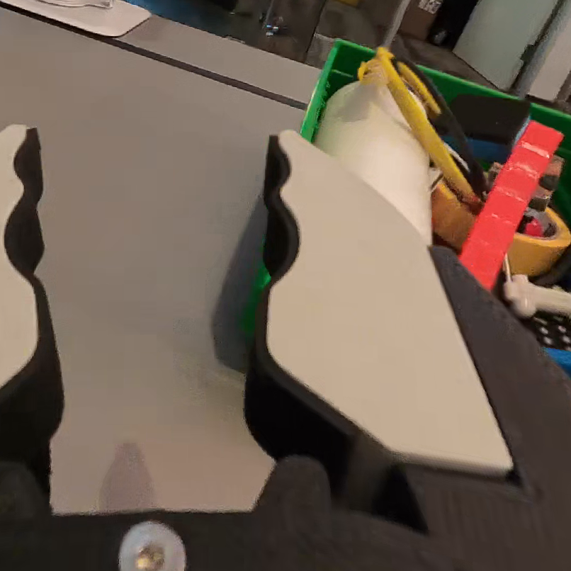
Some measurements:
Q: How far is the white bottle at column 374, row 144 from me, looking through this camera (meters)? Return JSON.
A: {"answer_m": 0.34}
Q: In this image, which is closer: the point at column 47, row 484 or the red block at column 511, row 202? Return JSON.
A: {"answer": "point at column 47, row 484"}
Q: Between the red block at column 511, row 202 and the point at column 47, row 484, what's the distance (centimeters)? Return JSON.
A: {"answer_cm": 29}
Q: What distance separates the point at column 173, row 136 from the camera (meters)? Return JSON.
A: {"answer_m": 0.45}
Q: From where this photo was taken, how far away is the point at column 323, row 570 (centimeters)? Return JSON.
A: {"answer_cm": 6}
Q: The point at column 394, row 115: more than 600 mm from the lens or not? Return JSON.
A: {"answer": false}
